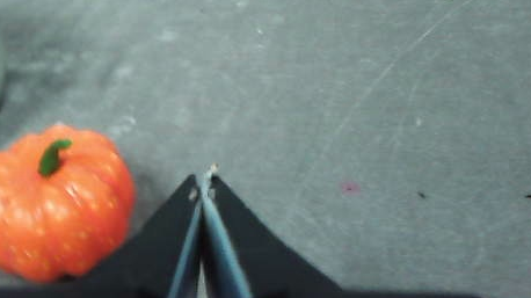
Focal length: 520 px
Prompt: From the camera's view, to sweep the pumpkin away from the gripper, do you sweep to the left? Answer in JSON.
Response: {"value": "yes"}

Prompt: Rotating the image by a full turn, which half holds the pumpkin, right or left? Answer in JSON.
Response: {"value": "left"}

